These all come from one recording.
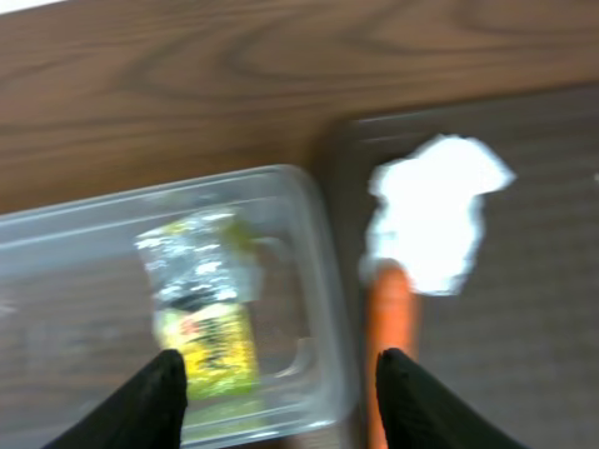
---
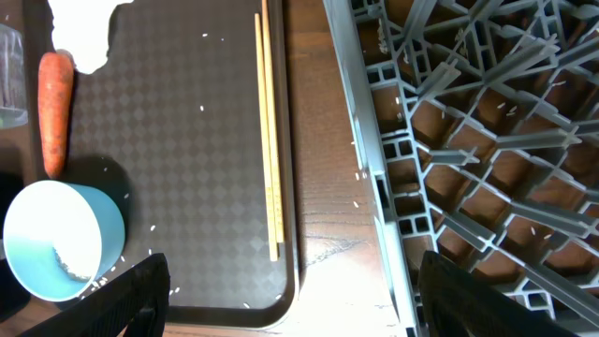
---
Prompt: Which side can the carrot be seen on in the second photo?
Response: left

